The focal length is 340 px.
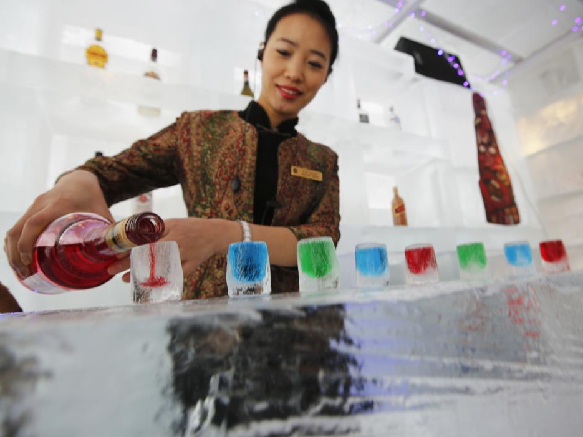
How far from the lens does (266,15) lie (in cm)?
195

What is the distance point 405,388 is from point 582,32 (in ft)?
12.6

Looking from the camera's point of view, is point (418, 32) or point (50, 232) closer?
point (50, 232)

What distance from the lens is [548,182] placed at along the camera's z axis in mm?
2990

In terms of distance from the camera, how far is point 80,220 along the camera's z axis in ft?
1.64

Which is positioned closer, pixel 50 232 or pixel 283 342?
pixel 283 342

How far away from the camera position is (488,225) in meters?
2.73

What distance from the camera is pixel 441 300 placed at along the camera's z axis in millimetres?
287

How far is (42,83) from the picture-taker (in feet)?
4.02

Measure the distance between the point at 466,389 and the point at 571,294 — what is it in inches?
10.8

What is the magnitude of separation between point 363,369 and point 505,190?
3.17 meters

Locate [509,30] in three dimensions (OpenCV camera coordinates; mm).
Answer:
(1769, -1531, 2723)

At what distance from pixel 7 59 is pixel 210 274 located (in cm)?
112

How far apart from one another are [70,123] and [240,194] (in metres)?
1.04

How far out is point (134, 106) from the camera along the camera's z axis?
1424 mm

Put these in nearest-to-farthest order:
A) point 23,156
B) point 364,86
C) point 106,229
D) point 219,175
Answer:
point 106,229
point 219,175
point 23,156
point 364,86

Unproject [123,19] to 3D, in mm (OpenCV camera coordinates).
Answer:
(-816, -968, 1630)

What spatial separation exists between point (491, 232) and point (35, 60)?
9.32ft

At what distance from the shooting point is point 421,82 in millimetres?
2677

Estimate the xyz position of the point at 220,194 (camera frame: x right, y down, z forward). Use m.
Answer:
(-0.18, -0.06, 0.85)

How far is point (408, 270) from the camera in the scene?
764 millimetres

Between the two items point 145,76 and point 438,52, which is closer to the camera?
point 145,76

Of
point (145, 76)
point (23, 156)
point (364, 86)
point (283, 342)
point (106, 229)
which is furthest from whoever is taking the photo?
point (364, 86)
